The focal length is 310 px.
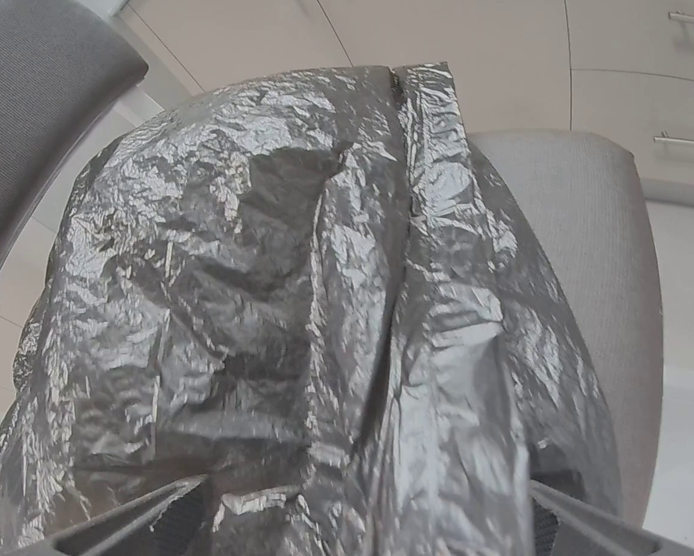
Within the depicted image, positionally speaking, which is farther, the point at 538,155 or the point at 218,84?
the point at 218,84

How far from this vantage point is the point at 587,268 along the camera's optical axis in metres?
0.13

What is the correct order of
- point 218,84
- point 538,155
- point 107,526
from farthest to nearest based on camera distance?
point 218,84 → point 538,155 → point 107,526

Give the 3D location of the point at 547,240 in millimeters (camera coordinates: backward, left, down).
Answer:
(-144, -102, -22)

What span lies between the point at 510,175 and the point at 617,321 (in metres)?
0.11

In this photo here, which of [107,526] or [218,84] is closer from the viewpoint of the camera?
[107,526]

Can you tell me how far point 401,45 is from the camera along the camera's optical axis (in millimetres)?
480

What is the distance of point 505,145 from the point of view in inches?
7.63

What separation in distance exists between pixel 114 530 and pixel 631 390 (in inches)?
7.14

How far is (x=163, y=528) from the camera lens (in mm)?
57

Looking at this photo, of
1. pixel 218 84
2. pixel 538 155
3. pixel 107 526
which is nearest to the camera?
pixel 107 526

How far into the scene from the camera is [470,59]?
0.46m

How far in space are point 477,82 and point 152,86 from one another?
2.235 feet

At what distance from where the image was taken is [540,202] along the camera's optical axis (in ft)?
0.52

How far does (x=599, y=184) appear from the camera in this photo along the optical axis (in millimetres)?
147

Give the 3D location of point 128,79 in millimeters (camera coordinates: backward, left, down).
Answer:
(-239, 205, -198)

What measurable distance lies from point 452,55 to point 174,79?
62.0 centimetres

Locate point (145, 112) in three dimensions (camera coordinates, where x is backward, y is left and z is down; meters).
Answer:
(-0.272, 0.203, -0.176)

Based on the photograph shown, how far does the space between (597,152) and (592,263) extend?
0.09m

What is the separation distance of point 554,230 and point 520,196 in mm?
30

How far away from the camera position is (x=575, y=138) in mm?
175

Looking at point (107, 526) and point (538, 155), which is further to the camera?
point (538, 155)

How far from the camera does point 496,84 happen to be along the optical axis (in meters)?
0.47
